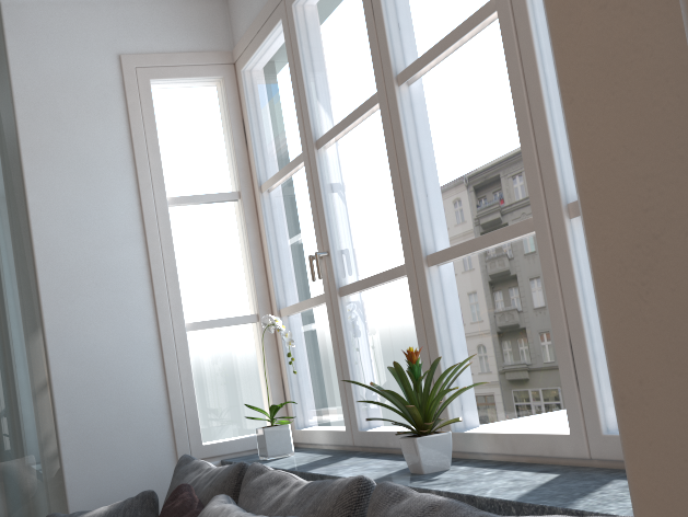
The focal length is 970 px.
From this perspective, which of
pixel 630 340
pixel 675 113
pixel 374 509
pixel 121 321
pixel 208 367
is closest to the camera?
pixel 675 113

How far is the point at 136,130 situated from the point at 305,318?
31.0 meters

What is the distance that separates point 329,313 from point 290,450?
1.82 ft

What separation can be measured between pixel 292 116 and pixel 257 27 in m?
23.7

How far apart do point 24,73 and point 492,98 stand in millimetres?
23080

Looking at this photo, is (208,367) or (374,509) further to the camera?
(208,367)

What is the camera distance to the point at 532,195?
2244 mm

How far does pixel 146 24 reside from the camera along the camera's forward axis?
4.10 meters

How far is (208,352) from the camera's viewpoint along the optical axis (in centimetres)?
3115

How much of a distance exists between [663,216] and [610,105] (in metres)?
0.07

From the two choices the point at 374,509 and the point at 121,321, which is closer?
the point at 374,509

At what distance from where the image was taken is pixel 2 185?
3.77 m

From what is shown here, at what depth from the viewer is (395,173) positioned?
2880 mm

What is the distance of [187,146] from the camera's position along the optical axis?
31.7 metres

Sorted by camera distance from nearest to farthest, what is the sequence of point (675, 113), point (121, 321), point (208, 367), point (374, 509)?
point (675, 113)
point (374, 509)
point (121, 321)
point (208, 367)

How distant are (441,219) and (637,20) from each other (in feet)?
112

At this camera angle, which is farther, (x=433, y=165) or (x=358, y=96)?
(x=433, y=165)

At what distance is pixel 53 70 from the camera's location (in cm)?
392

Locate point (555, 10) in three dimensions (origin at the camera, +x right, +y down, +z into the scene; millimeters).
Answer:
(114, -134, 539)

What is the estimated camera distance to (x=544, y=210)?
2.21 metres

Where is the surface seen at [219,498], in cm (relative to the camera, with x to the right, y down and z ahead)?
(-33, 63, 252)

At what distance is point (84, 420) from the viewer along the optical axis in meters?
3.74

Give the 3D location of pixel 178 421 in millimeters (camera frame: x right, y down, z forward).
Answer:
(-669, 658, 3867)
